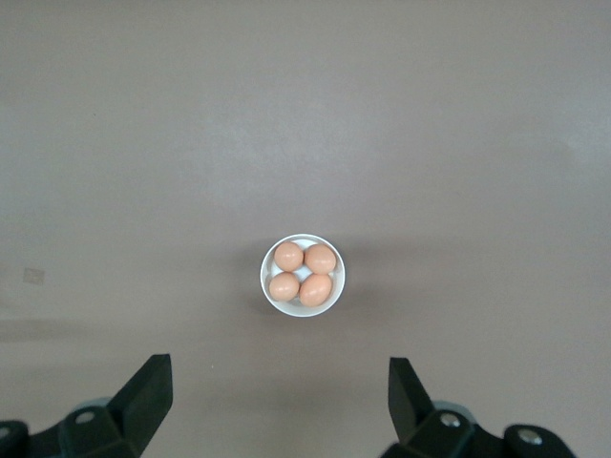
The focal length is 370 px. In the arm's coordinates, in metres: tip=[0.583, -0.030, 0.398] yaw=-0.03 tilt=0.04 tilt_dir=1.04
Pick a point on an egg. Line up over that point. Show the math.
Egg: at (315, 290)
Going straight down, the gripper lands at: (292, 254)
Offset right in the image ≈ 0.032 m
Offset up in the image ≈ -0.052 m
Image right, in the arm's axes = (cos(yaw), sin(yaw)) = (cos(-0.03), sin(-0.03)) = (1.000, -0.030)
Image up, in the arm's axes = (-sin(yaw), cos(yaw)) = (0.030, 1.000)
Move = offset right × image right + offset up × image up = 0.032 × (1.000, -0.030) + (-0.052) × (0.030, 1.000) = (0.030, -0.053) m
New position = tip + move = (0.583, -0.030) + (0.030, -0.053) = (0.613, -0.083) m
Length of the move = √(0.030² + (-0.053)²) = 0.061 m
Lined up to begin with (within 0.02 m)? 0.061 ≥ 0.02, so no
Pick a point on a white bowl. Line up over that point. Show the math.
White bowl: at (291, 307)
Going straight down, the gripper lands at: (292, 254)
Offset right in the image ≈ -0.003 m
Offset up in the image ≈ -0.079 m
Image right, in the arm's axes = (cos(yaw), sin(yaw)) = (cos(-0.03), sin(-0.03)) = (1.000, -0.030)
Image up, in the arm's axes = (-sin(yaw), cos(yaw)) = (0.030, 1.000)
Move = offset right × image right + offset up × image up = -0.003 × (1.000, -0.030) + (-0.079) × (0.030, 1.000) = (-0.005, -0.079) m
New position = tip + move = (0.583, -0.030) + (-0.005, -0.079) = (0.578, -0.109) m
Length of the move = √((-0.005)² + (-0.079)²) = 0.079 m
Lined up to begin with (within 0.02 m)? 0.079 ≥ 0.02, so no
